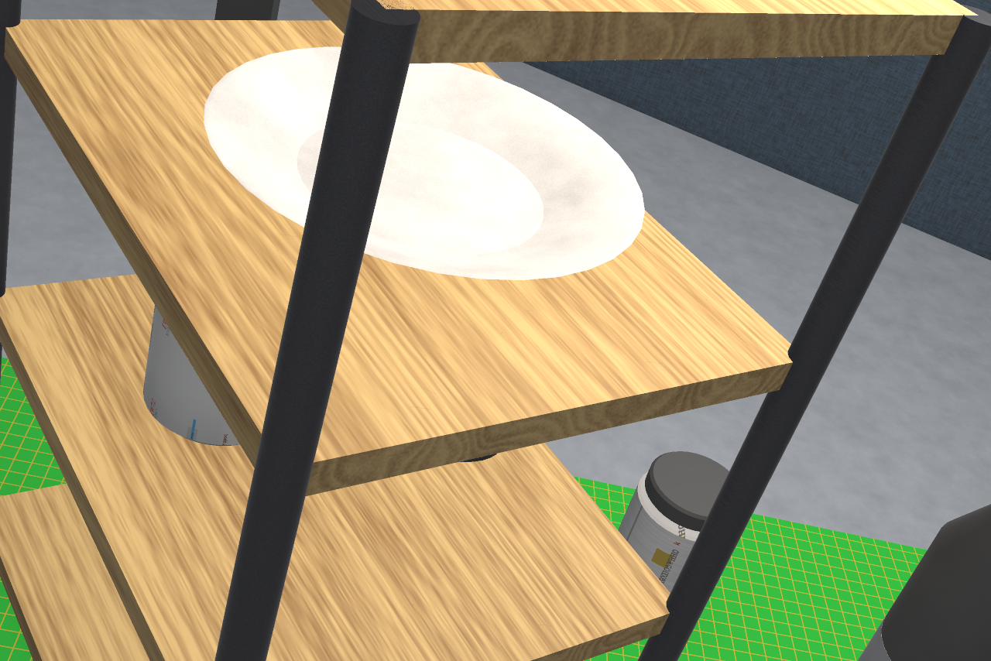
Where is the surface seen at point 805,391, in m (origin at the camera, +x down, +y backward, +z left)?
(0.029, -0.618, -0.148)

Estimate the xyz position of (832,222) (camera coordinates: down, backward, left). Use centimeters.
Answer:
(-26.3, -315.5, -82.2)

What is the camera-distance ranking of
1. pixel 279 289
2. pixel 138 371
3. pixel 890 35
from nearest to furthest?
1. pixel 890 35
2. pixel 279 289
3. pixel 138 371

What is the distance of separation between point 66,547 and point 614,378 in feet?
1.553

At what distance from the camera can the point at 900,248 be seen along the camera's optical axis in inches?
123.52

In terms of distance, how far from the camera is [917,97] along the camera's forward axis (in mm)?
538

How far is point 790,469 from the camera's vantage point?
2290 mm

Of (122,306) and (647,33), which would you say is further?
(122,306)

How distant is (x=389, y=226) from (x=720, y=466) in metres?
0.433

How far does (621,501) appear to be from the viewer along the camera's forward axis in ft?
3.559

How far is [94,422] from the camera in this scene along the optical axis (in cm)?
71.5

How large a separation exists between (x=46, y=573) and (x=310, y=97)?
1.252 feet

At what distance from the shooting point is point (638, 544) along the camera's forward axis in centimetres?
93.4

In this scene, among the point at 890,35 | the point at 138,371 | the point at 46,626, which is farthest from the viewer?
the point at 46,626

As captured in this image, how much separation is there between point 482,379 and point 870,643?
0.410 m

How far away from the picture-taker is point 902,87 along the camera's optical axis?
3.109m

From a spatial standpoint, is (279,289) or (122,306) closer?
(279,289)

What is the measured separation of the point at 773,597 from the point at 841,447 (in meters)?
1.410

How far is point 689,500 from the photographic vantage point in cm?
91.3

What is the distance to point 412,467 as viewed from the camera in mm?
505

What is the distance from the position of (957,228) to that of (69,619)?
2.810m

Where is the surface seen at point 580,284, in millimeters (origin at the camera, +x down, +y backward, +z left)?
(-22, -620, -41)

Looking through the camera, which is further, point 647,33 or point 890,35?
point 890,35
